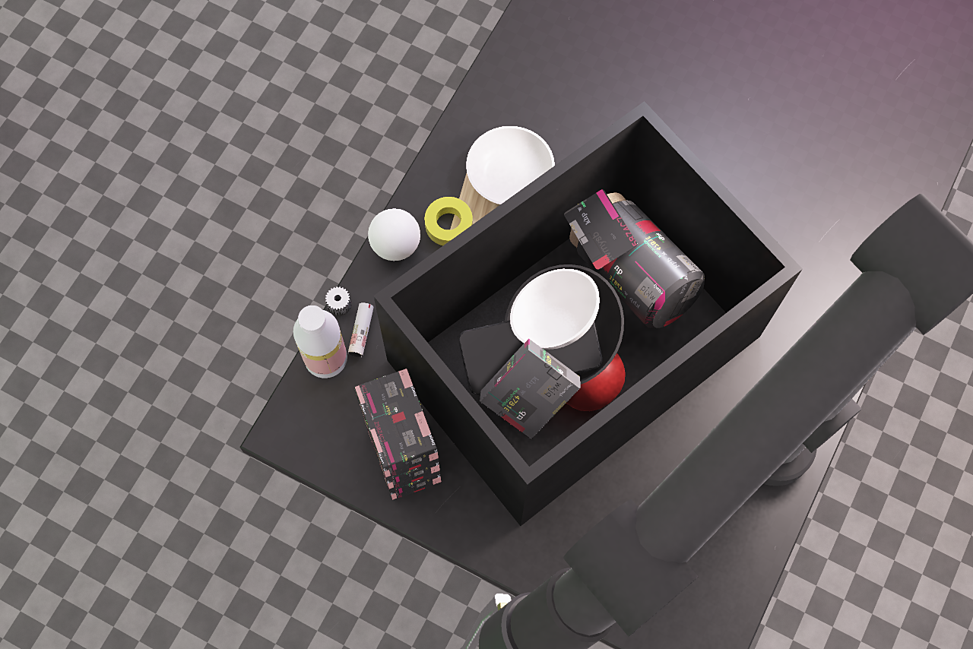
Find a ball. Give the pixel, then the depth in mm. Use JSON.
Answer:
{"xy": [394, 234], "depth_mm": 1554}

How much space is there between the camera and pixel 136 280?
251.7 centimetres

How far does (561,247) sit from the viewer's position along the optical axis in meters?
1.613

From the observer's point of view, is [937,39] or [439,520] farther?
[937,39]

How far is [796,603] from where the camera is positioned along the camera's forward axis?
2.310 meters

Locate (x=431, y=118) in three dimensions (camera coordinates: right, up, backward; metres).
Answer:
(-0.114, 0.426, -2.643)

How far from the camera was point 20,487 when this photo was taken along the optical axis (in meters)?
2.374

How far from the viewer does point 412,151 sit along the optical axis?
261.7 centimetres

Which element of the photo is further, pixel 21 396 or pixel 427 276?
pixel 21 396

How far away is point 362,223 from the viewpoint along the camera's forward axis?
2562 mm

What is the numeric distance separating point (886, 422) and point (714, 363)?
106.1 cm

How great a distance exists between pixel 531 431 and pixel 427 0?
158.9 cm

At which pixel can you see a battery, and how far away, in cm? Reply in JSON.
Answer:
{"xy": [360, 330], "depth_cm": 155.8}

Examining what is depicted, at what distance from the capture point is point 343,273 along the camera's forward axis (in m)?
2.525

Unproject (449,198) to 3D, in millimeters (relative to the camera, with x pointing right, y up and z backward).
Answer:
(-47, 159, -1617)

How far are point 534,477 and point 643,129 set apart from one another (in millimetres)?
431

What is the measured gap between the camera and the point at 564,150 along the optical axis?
5.457 feet

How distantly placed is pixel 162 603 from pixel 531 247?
1.160 m

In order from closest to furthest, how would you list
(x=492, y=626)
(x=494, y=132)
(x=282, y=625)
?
(x=492, y=626)
(x=494, y=132)
(x=282, y=625)
